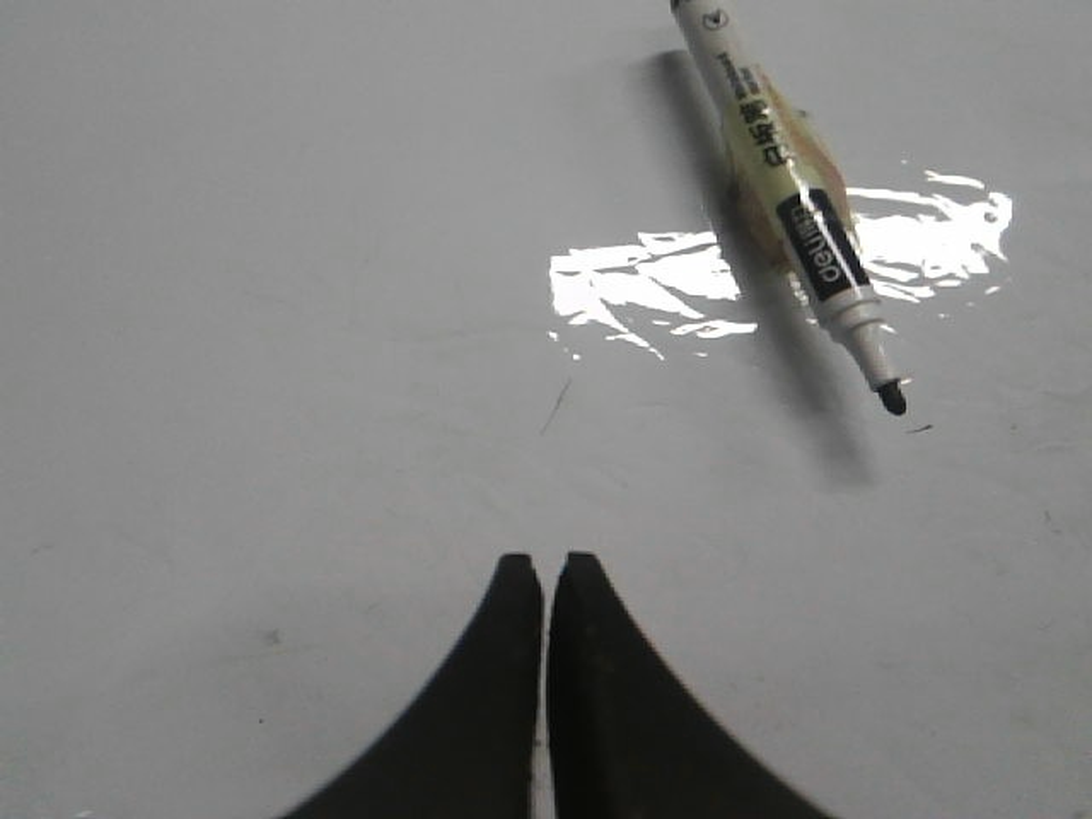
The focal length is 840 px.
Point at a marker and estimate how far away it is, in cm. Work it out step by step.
Location: (794, 203)
Edges: (749, 225), (839, 180)
Apparent size = sqrt((839 - 749)^2 + (225 - 180)^2) = 101 px
Real size: about 2.6 cm
Distance = focal length * real size / apparent size = 840 * 2.6 / 101 = 21.6 cm
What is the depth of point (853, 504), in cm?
20.6
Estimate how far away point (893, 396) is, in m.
0.19
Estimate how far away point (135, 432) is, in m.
0.21
